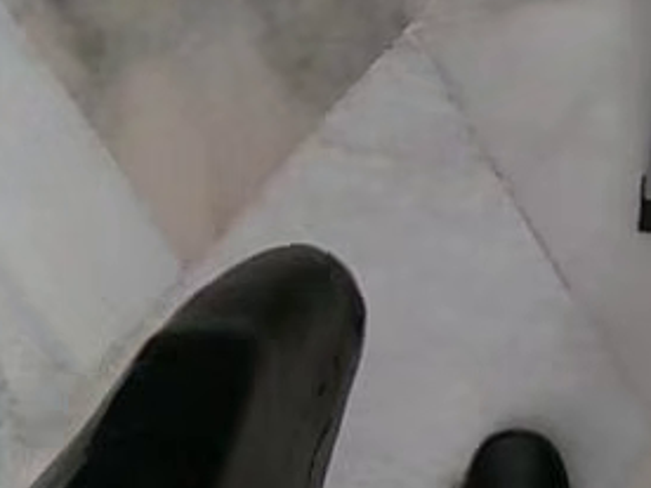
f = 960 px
Question: What distance separates the spot at <569, 482> from the camera? Roughly is fine.
Answer: Approximately 62 centimeters.

Question: Which lies at the greater depth: the spot at <534, 460> or the spot at <64, 409>?
Answer: Looks like the spot at <64, 409>.

Question: Tell me how far into the scene the spot at <505, 168> sits, measured from the camera. Roughly is fine.
Answer: The spot at <505, 168> sits about 64 centimeters away.

Question: Does the spot at <571, 185> or the spot at <119, 48> sit farther from the camera?
Answer: The spot at <119, 48>.

Question: Compute the norm of the vector from the spot at <64, 409> to the spot at <571, 185>. Roughly is fine.
Answer: approx 39 centimeters

Question: How far is it from the spot at <534, 460> over to the spot at <569, 482>? Roughly is fine.
Answer: Roughly 3 centimeters.

